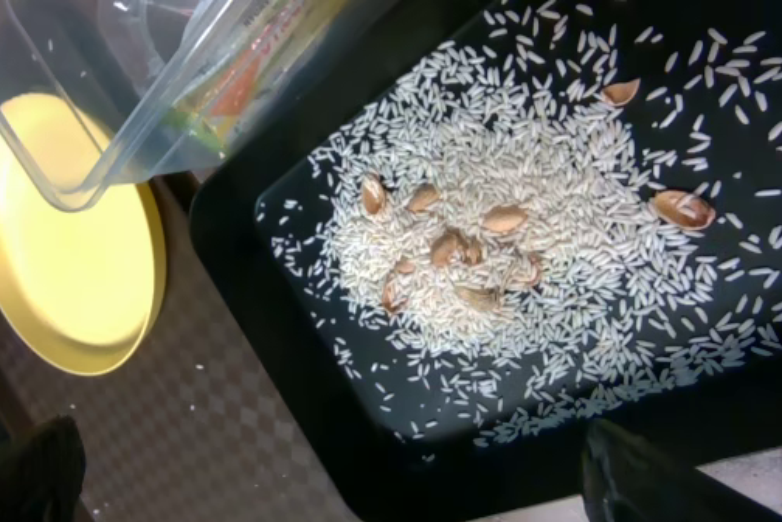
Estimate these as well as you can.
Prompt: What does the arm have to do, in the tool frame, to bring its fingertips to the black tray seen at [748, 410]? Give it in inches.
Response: 5.9 inches to the right, 1.7 inches down, 2.7 inches forward

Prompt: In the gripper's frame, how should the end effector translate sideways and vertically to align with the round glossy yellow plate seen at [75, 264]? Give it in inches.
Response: 6.9 inches to the left, 2.6 inches down

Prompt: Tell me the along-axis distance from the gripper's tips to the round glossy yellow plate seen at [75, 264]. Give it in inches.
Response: 9.9 inches

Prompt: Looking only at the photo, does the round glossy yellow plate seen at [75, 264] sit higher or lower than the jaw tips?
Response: higher

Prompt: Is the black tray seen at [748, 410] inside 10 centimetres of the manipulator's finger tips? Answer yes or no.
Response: no

